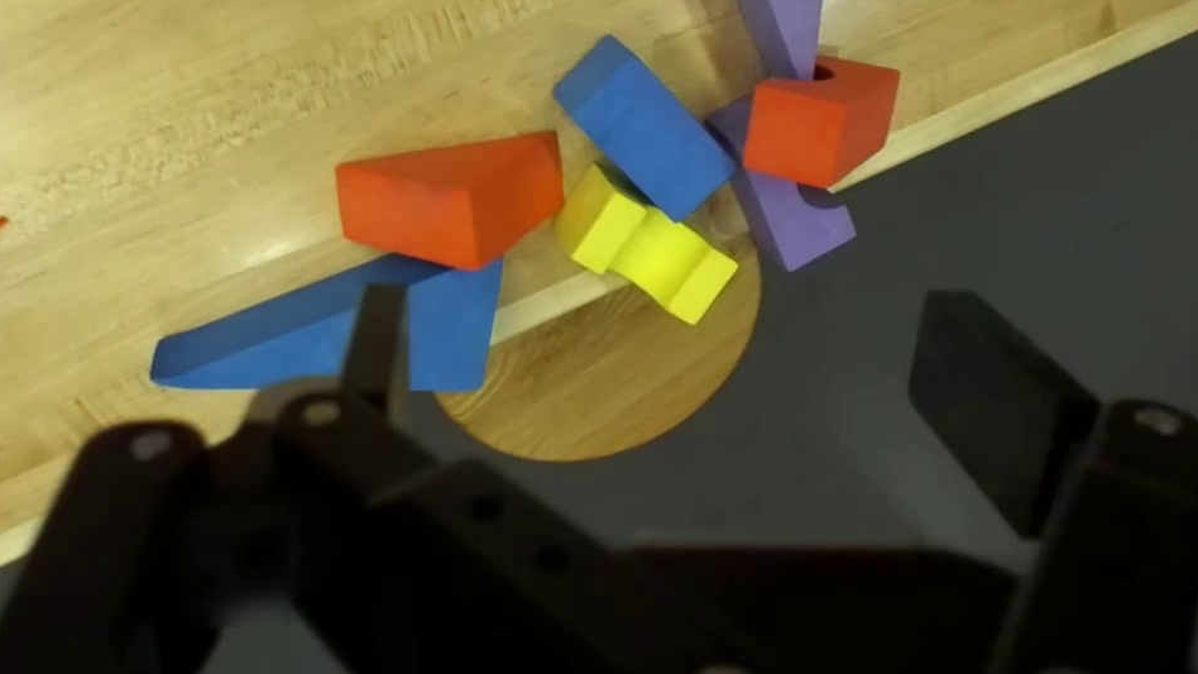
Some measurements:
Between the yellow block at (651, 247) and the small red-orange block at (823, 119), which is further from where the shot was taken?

The yellow block lies farther out.

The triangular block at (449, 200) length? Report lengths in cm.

Probably 10.3 cm.

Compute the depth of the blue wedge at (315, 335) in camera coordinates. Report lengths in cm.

The depth is 40.8 cm.

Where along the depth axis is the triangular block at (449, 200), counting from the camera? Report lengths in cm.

Maybe 38.4 cm.

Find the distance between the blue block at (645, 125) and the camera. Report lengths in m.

Estimated at 0.389 m.

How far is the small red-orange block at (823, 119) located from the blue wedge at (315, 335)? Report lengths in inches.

Best guess: 9.1 in.

